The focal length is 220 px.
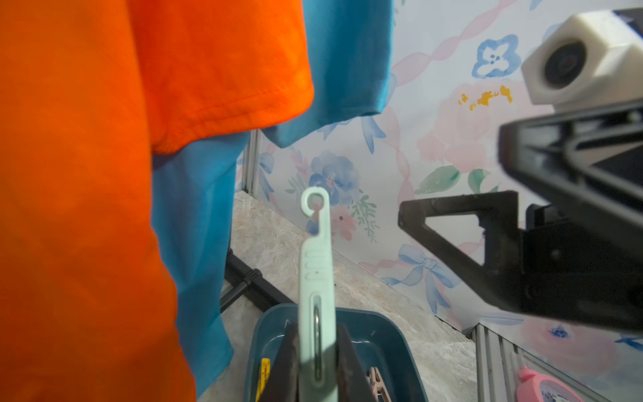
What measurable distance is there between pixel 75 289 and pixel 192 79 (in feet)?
0.367

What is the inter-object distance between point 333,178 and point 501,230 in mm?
473

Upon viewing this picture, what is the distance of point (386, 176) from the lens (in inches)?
20.43

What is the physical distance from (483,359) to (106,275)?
2.002ft

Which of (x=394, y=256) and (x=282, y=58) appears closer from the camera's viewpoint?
(x=282, y=58)

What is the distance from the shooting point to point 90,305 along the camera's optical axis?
0.365ft

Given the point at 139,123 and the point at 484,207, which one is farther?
the point at 484,207

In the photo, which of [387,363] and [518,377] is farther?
[518,377]

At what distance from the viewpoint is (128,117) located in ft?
0.269

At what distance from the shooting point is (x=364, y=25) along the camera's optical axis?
0.132 metres

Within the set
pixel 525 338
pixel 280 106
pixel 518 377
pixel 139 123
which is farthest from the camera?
pixel 525 338

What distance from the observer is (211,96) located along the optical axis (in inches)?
4.76

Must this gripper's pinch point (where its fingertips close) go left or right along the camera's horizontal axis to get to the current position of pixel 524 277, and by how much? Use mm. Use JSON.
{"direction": "right", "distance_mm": 121}

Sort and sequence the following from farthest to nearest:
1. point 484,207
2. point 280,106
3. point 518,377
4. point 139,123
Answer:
point 518,377 → point 484,207 → point 280,106 → point 139,123

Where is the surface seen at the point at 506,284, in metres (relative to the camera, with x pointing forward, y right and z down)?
(0.129, 0.109, 0.043)

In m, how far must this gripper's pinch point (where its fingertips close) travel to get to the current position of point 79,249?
0.107

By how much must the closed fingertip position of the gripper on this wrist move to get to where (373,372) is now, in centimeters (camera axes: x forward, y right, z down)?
(26.9, 9.2, 20.5)

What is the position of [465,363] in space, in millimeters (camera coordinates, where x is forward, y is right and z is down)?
(435, 288, 288)

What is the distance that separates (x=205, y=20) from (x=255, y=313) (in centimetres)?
41.7

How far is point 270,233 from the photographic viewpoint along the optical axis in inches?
23.50

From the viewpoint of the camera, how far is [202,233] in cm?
20.1

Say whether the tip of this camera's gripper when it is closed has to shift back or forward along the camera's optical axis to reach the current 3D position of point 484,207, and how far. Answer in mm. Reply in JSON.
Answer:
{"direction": "forward", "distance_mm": 43}

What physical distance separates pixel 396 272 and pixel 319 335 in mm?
566

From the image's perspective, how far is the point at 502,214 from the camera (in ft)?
0.451

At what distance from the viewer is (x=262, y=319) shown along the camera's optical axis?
0.338 meters

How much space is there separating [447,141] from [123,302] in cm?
50.0

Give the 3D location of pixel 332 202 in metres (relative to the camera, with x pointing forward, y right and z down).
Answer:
(0.624, 0.042, -0.006)
